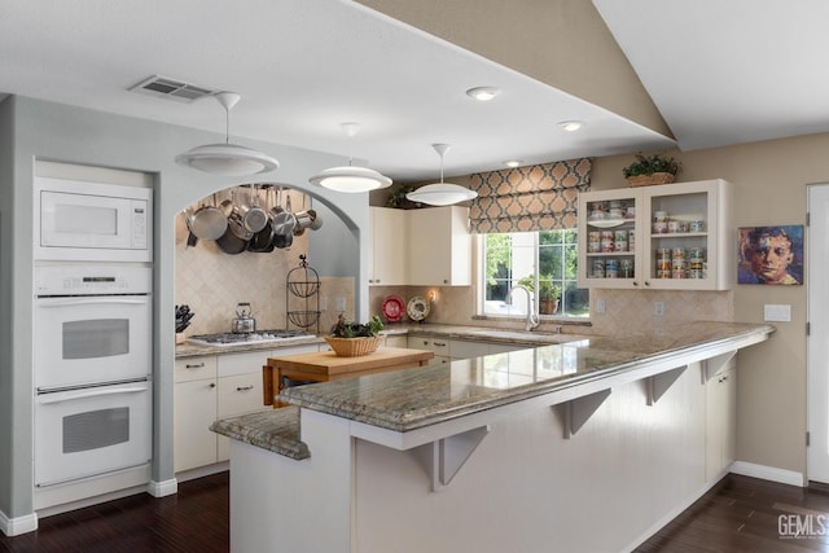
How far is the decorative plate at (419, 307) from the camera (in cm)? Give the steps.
Edges: (418, 295), (418, 322)
True size ≈ 26.2 cm
Apparent size = 322 - 295 = 27 px
Focal length ≈ 620 px
Distance = focal length × true size / apparent size = 620 × 26.2 / 27 = 601.6 cm
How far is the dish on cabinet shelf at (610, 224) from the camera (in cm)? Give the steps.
Edges: (587, 223), (633, 221)
True size ≈ 34.9 cm
Apparent size = √((633 - 587)² + (223 - 221)²) = 46 px
Distance = focal length × true size / apparent size = 620 × 34.9 / 46 = 470.4 cm
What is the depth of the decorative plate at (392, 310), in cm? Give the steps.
Edges: (392, 295), (392, 323)
True size ≈ 27.2 cm
Apparent size = 323 - 295 = 28 px
Distance = focal length × true size / apparent size = 620 × 27.2 / 28 = 602.3 cm
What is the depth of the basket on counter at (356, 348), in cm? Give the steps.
Edges: (325, 340), (381, 339)
True size ≈ 35.5 cm
Apparent size = √((381 - 325)² + (340 - 339)²) = 56 px
Distance = focal length × true size / apparent size = 620 × 35.5 / 56 = 393.0 cm
